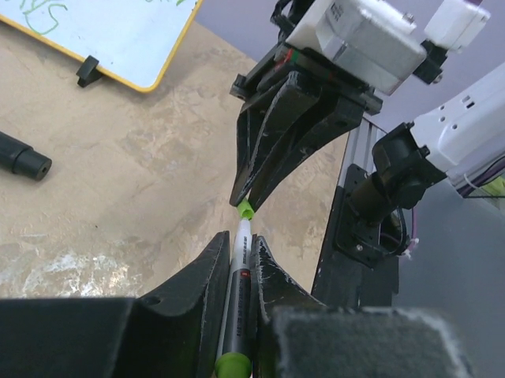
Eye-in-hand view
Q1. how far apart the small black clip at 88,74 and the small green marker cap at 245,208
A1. 295 millimetres

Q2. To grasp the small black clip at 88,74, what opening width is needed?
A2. 37 millimetres

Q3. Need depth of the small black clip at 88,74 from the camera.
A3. 384 millimetres

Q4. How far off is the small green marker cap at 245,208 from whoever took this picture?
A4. 243 millimetres

